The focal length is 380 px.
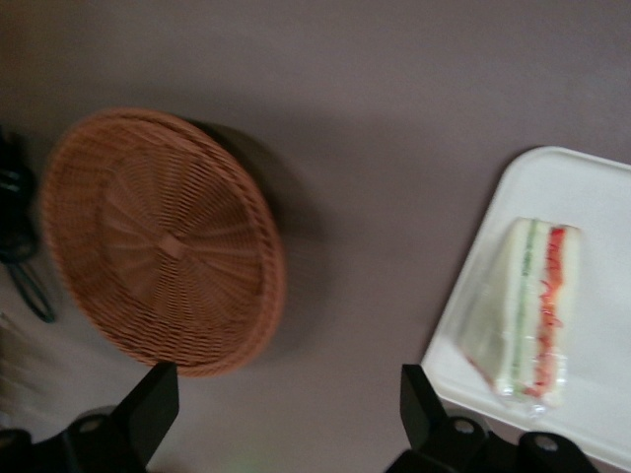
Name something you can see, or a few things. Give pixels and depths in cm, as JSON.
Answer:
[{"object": "cream tray", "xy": [592, 187], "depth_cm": 30.4}, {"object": "sandwich", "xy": [532, 306], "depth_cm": 30.4}, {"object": "reddish-brown wicker basket", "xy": [162, 242], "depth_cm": 43.5}]

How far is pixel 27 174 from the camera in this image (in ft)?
1.54

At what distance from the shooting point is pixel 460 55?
302 mm

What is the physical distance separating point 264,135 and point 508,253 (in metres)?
0.25

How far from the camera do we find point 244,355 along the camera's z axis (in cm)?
40.0

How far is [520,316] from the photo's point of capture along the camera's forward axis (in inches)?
12.03

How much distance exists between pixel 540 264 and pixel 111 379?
58.6cm

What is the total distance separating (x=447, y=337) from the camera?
38.2 cm

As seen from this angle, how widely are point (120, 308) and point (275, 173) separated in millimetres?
267

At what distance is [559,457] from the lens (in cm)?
8.5

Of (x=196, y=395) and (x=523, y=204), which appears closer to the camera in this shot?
(x=523, y=204)

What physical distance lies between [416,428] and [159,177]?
0.38 metres

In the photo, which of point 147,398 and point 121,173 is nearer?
point 147,398

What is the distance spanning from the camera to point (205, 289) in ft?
1.44

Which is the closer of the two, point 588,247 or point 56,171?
point 588,247

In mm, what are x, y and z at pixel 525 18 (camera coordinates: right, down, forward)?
(154, -166, 282)

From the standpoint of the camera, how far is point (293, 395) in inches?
18.60

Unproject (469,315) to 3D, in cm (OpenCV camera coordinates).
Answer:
(14.7, 7.2, 36.9)
